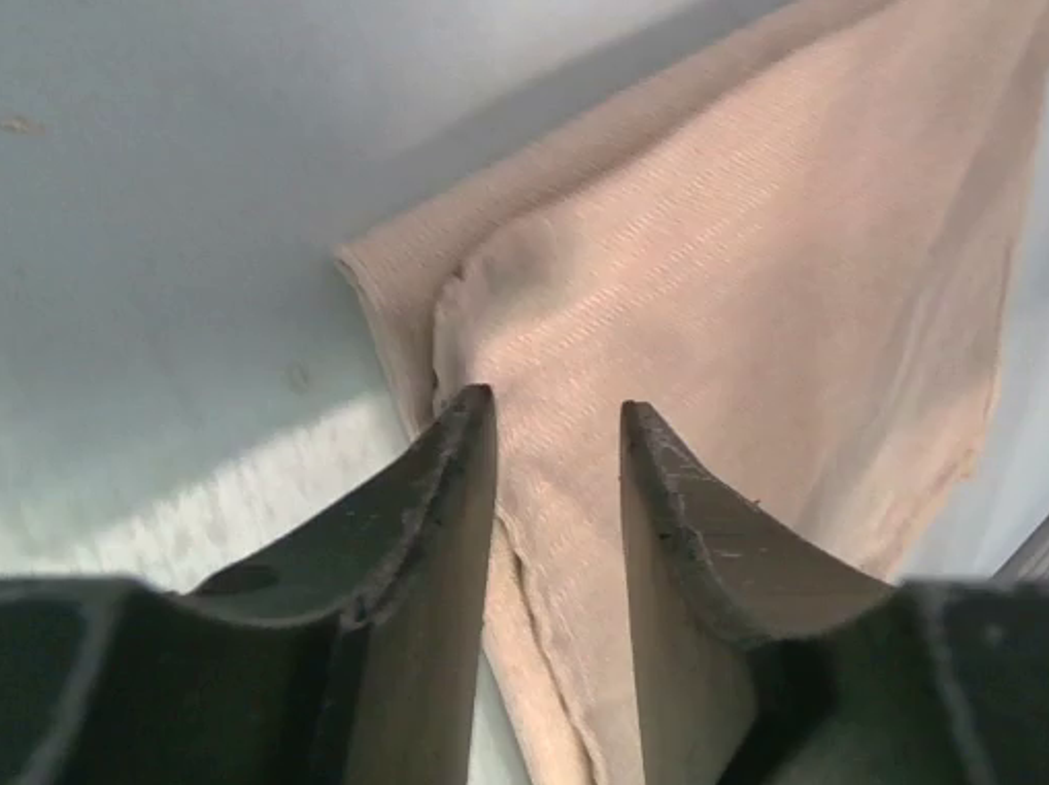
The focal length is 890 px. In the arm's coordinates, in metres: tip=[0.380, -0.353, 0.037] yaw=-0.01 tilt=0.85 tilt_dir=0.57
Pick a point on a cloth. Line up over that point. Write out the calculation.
Cloth: pixel (728, 258)
Where the gripper would land: (497, 386)
Error right in the picture ≈ 0.065 m
Error up in the picture ≈ 0.006 m
Picture right, in the arm's axes = (cos(yaw), sin(yaw)) = (cos(-0.01), sin(-0.01)) = (1.000, -0.010)
Picture up, in the arm's axes = (-sin(yaw), cos(yaw)) = (0.010, 1.000)
Move = error right × picture right + error up × picture up = 0.065 × (1.000, -0.010) + 0.006 × (0.010, 1.000) = (0.065, 0.005) m
Goal = tip + move = (0.380, -0.353) + (0.065, 0.005) = (0.445, -0.348) m
Distance to move = √(0.065² + 0.005²) = 0.065 m
Lined up before moving (within 0.02 m)? 0.065 ≥ 0.02, so no
